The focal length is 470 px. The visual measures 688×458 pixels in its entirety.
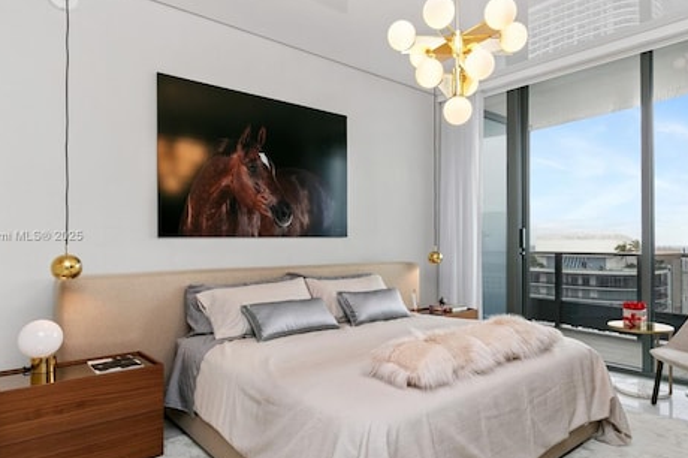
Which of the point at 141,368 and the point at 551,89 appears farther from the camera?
the point at 551,89

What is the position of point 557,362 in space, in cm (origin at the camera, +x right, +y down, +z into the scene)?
(112, 70, 241)

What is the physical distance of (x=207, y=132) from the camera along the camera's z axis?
355cm

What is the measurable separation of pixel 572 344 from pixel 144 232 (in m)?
2.83

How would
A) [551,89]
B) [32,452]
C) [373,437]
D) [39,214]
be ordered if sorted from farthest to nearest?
1. [551,89]
2. [39,214]
3. [32,452]
4. [373,437]

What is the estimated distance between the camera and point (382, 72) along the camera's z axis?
15.4 feet

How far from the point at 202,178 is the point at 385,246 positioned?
201 cm

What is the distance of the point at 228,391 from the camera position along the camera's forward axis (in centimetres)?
240

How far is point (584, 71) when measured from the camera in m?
4.34

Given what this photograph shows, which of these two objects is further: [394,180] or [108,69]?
[394,180]

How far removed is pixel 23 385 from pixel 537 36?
4.18 metres

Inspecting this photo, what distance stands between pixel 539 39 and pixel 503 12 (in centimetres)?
213

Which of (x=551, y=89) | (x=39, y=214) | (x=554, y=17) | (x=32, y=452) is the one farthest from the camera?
(x=551, y=89)

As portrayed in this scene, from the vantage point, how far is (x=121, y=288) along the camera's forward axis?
3015mm

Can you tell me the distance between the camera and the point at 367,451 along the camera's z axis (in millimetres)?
1571

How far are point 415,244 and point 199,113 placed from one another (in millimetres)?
2619

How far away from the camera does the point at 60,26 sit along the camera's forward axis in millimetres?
3023

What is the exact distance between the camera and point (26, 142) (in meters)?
2.91

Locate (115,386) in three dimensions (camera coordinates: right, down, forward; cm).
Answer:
(-119, 83, 254)

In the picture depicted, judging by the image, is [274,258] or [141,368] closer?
[141,368]

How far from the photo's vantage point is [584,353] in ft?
8.54

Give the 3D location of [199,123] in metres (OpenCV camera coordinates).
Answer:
(-1.04, -0.77, 3.52)

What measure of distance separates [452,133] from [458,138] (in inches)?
4.6
